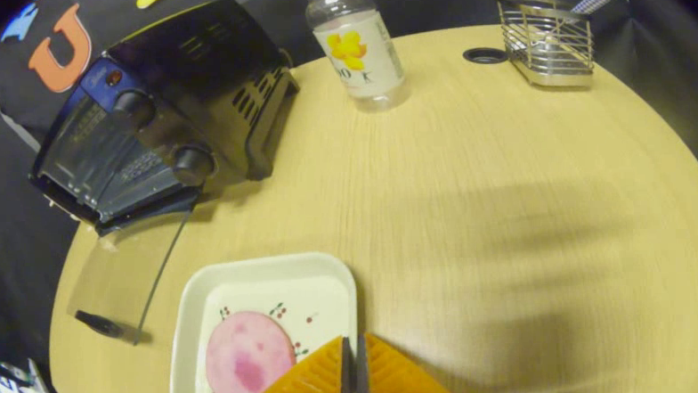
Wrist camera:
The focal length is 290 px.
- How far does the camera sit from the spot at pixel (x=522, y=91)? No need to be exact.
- 0.22m
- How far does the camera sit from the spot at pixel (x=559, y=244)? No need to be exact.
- 0.13m
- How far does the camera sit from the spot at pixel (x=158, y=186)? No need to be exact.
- 0.29m
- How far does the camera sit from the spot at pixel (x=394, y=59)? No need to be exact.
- 0.24m
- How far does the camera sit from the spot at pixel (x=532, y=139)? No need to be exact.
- 0.19m
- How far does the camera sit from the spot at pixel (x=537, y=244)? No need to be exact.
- 0.14m
